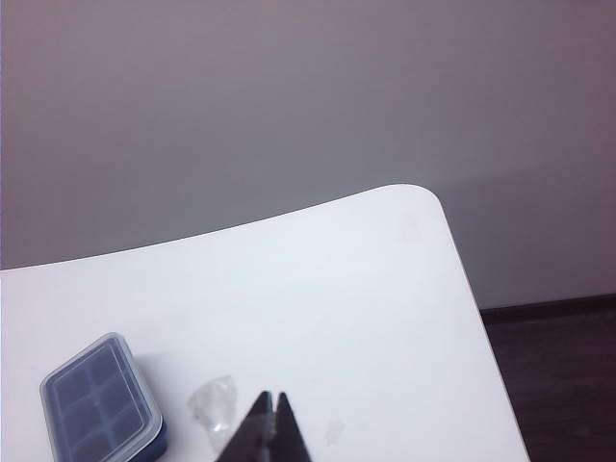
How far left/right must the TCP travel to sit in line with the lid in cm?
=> left by 14.5
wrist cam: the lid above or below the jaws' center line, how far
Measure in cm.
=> down by 19.9
